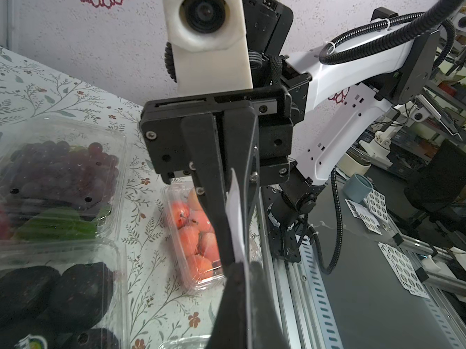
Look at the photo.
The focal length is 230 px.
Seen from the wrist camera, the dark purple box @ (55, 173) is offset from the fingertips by 25.5 cm to the left.
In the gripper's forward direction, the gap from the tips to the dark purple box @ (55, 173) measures 19.4 cm.
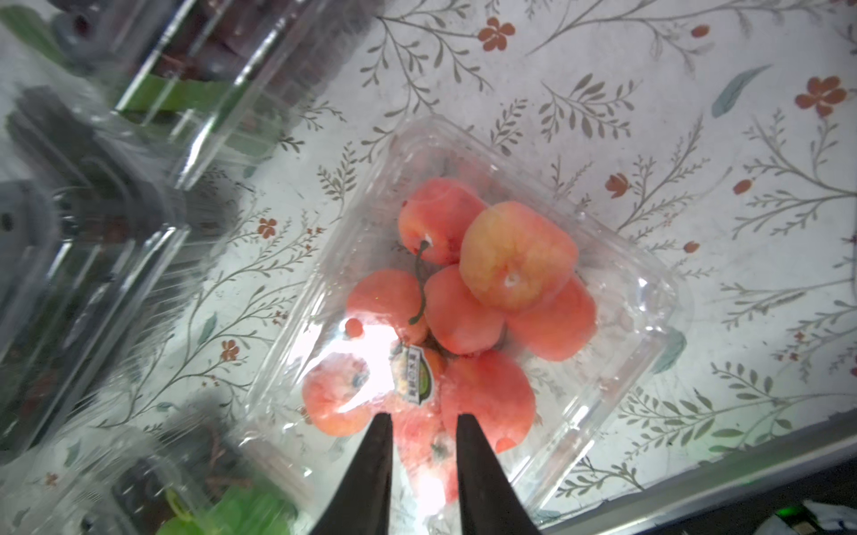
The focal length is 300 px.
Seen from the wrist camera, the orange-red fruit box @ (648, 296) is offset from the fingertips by 12.5 cm to the right.
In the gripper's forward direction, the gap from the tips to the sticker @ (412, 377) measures 4.2 cm.
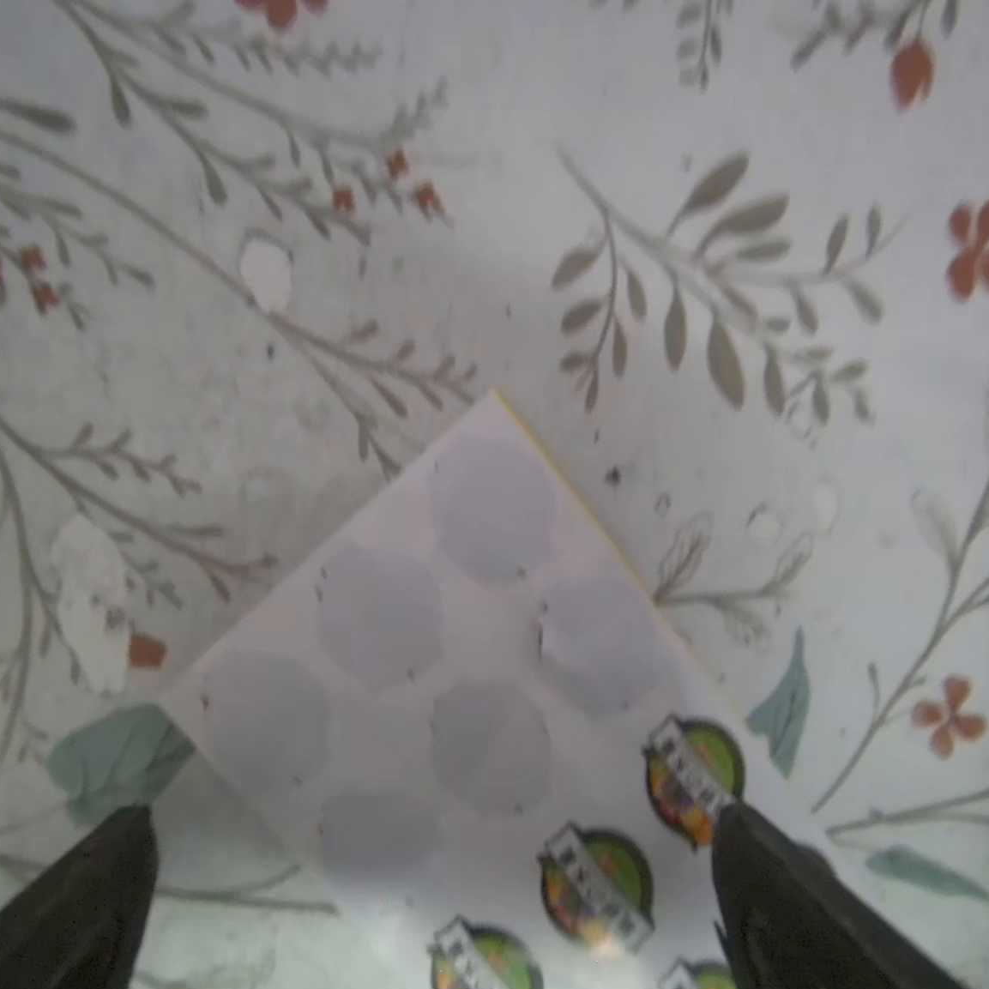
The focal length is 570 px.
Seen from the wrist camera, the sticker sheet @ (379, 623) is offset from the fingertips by 1.2 cm to the left.
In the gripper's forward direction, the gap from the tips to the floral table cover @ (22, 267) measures 3.3 cm.
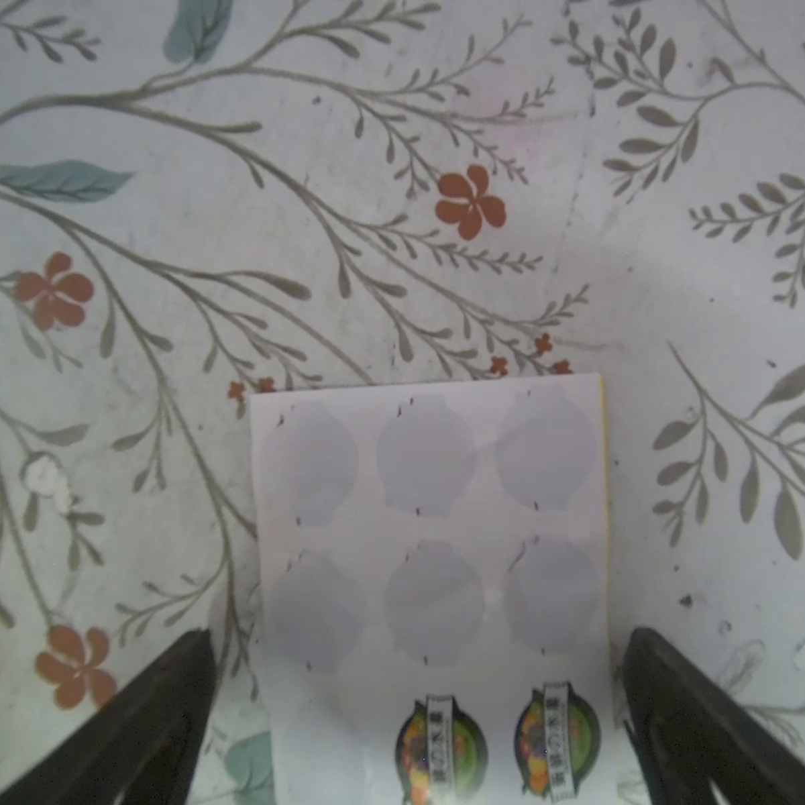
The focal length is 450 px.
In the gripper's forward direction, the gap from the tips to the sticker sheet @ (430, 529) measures 1.1 cm.
